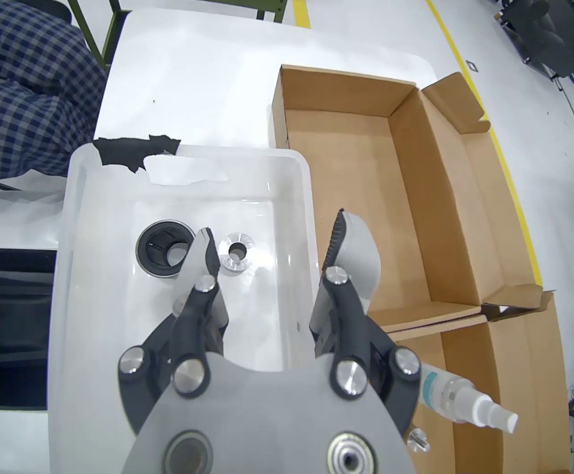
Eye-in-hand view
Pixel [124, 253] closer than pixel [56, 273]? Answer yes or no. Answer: No
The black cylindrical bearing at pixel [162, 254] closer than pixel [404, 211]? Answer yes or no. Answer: Yes
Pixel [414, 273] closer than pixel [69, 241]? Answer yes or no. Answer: No
